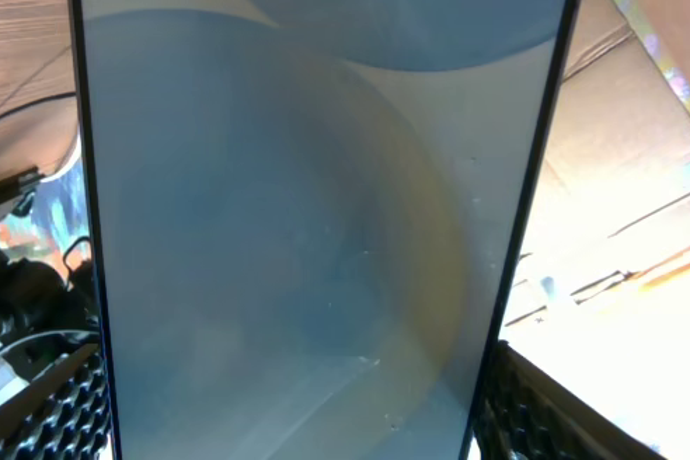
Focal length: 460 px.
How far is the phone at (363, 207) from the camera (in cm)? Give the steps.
Real size ~ 7.2 cm
Edges: (90, 207), (528, 207)
Size in pixels = 528 - 90 = 438 px
Distance = focal length * real size / size in pixels = 460 * 7.2 / 438 = 7.6 cm
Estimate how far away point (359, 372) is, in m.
0.084
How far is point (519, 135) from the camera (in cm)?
7.0
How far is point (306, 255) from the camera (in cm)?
7.8
